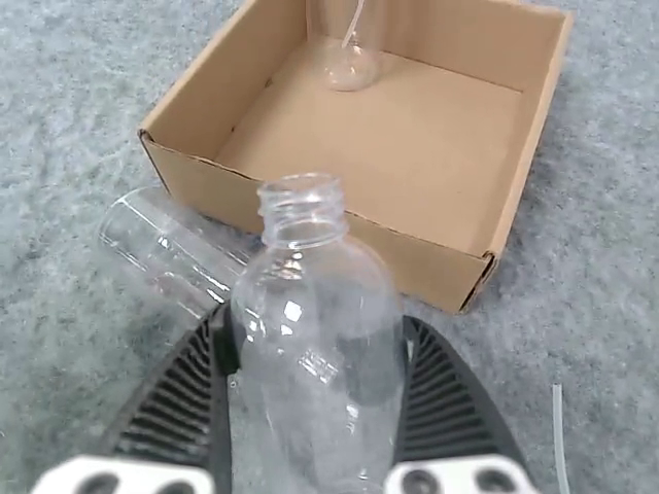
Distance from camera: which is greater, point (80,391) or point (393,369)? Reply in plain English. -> Looks like point (80,391).
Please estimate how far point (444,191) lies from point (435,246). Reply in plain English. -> Roughly 8.3 cm.
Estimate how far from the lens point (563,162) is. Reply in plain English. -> About 25.9 cm from the camera.
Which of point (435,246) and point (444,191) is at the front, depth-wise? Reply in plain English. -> Point (435,246).
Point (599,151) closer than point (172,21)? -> Yes
